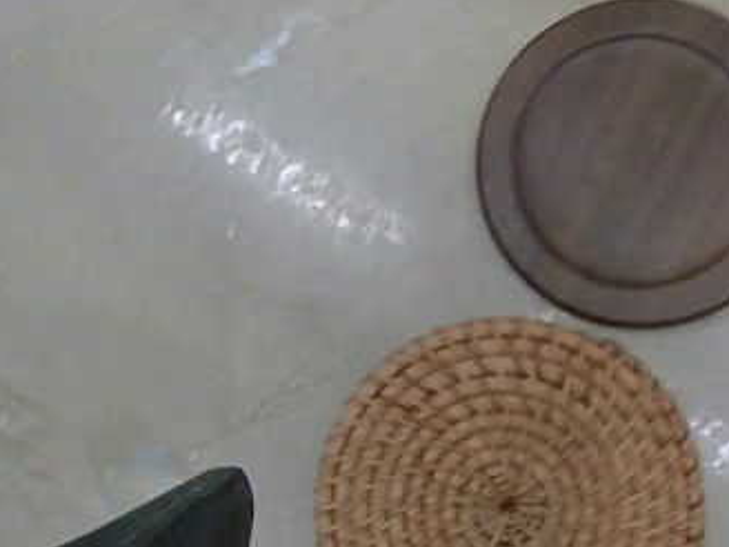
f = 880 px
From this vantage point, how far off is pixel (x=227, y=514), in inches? Close to 5.5 inches.
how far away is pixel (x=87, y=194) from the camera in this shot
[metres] That's 0.274 metres.
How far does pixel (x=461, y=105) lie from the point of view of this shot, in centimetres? Pixel (x=461, y=105) sits about 25.2 centimetres away.
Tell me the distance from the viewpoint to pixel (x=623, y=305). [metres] It's 0.231 metres away.
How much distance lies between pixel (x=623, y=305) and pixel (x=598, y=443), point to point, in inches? About 1.5 inches apart.
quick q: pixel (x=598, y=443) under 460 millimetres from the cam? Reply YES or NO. YES.
